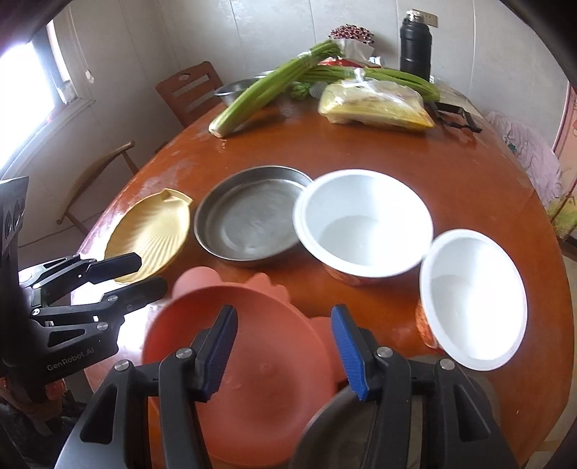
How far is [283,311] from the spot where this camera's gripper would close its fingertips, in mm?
23

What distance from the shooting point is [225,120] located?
1.145 ft

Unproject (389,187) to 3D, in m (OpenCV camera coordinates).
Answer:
(0.091, -0.058, 0.174)

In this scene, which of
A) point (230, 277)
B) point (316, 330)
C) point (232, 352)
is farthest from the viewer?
point (230, 277)

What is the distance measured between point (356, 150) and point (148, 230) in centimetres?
31.7

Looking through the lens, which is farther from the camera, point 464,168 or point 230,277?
point 464,168

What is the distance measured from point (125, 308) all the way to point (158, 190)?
10.97 inches

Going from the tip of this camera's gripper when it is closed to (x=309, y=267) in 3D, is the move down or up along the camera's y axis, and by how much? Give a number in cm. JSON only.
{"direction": "up", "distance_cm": 2.3}

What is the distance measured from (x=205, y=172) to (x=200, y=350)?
308 millimetres

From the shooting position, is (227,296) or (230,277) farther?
(230,277)

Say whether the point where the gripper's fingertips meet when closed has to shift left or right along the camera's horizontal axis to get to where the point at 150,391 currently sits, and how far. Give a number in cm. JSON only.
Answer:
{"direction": "left", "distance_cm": 5.1}

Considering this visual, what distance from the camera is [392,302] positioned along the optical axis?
16.8 cm

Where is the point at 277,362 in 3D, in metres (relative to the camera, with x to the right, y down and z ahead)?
(-0.007, 0.082, 0.150)

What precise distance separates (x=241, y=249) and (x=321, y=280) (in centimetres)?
8.7

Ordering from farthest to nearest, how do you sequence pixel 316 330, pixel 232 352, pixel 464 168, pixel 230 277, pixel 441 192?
pixel 464 168 > pixel 441 192 > pixel 230 277 > pixel 232 352 > pixel 316 330

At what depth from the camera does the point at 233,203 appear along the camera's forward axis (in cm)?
26.1

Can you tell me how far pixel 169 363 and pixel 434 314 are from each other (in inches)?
5.42

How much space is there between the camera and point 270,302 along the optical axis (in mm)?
156

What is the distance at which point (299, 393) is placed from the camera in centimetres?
13.5

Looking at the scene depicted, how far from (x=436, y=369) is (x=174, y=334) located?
185 mm

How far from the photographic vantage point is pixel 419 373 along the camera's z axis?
6.4 cm

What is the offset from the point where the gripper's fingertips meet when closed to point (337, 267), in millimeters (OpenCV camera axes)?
(31, -27, 7)

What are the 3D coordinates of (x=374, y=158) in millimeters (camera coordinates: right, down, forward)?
(125, -133, 278)

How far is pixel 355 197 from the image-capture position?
0.647 ft

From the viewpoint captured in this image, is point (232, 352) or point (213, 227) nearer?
point (232, 352)

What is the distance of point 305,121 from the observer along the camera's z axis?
37.0 centimetres

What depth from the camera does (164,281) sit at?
0.148m
